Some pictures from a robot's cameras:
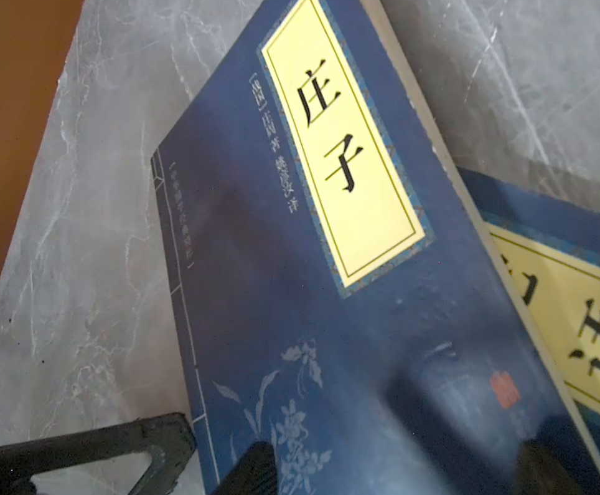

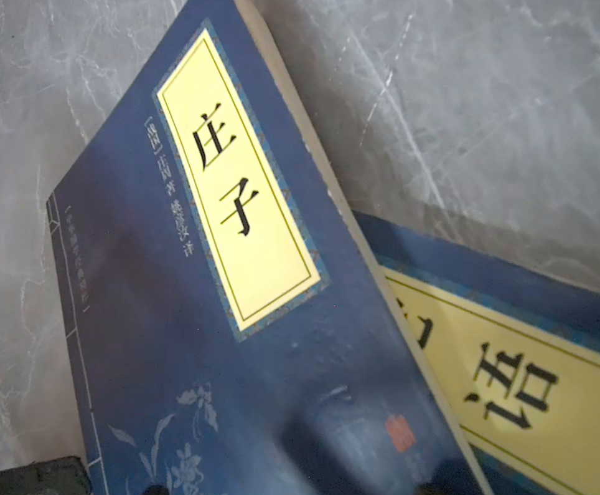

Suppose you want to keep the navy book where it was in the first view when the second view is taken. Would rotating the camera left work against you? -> No.
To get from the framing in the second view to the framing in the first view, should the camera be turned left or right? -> Left.
